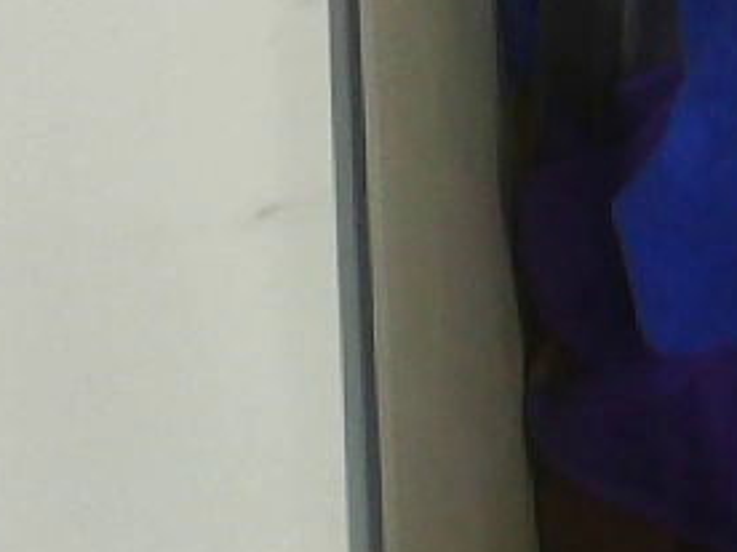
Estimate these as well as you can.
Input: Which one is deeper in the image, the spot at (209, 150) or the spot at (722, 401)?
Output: the spot at (209, 150)
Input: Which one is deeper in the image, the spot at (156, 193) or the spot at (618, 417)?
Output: the spot at (156, 193)
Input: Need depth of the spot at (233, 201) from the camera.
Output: approx. 0.417m
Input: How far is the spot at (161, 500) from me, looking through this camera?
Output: approx. 0.406m
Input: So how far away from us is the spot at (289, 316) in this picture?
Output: approx. 0.406m
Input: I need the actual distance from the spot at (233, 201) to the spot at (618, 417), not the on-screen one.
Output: approx. 0.159m
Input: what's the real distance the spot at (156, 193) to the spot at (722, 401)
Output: approx. 0.200m
